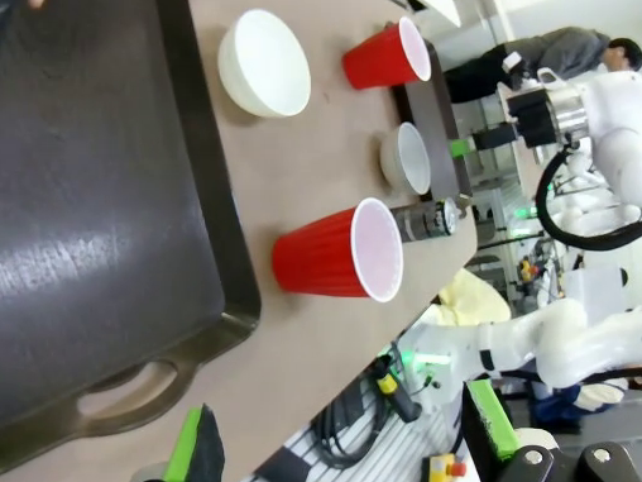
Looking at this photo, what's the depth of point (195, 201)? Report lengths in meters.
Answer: 0.380 m.
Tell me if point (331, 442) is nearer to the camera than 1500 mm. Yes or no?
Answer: Yes.
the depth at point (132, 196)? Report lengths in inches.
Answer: 12.8 in.
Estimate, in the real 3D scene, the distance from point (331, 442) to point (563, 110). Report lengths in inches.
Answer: 25.5 in.
